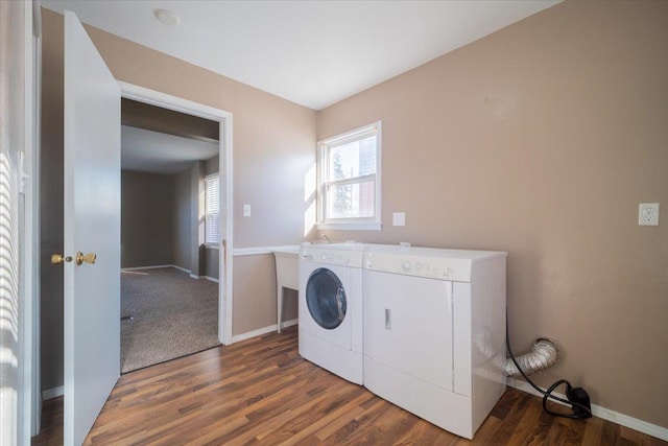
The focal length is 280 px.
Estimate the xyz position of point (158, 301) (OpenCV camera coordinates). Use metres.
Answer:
(-2.45, 1.09, 3.94)

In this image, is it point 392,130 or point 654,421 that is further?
point 392,130

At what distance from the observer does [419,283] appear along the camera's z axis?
61.9 inches

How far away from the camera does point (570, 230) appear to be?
1688 mm

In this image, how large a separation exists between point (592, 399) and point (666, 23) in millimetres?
2029

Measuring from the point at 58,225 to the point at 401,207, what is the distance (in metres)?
2.46

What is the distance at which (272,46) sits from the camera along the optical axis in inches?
84.1

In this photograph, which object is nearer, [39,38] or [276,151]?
[39,38]

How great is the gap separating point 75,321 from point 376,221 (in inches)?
86.1

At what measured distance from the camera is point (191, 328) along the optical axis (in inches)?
114

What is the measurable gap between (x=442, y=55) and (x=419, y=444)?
2.60 meters

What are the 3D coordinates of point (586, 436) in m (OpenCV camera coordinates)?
(1.29, 1.09, 1.44)

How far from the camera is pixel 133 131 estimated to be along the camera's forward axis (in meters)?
4.11

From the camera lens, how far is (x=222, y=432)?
1467 millimetres

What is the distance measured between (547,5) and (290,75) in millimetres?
1886

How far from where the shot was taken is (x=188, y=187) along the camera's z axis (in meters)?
6.68

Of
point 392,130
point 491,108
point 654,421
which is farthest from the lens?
point 392,130

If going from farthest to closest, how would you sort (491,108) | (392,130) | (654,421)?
(392,130) → (491,108) → (654,421)

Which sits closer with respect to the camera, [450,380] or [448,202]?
[450,380]

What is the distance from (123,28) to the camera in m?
1.94

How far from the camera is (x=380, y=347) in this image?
1.77 meters

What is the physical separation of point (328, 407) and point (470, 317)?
0.99 metres

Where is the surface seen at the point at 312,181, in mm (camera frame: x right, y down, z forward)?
(-250, -487, 3297)
